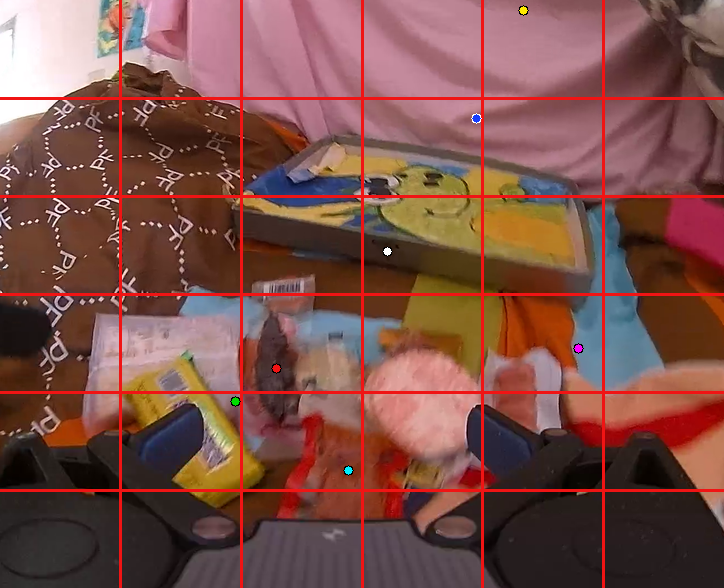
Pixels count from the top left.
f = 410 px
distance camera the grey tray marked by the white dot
0.361 meters

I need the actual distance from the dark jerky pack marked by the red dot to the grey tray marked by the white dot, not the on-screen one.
0.144 meters

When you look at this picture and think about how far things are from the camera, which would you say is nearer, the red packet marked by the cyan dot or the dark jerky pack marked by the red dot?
the red packet

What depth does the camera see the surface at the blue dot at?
0.505 meters

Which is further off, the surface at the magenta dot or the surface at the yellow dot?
the surface at the yellow dot

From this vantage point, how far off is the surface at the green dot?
0.268 meters

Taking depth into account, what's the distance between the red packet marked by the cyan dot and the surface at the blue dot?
0.473 meters

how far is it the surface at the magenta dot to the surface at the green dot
0.260 meters

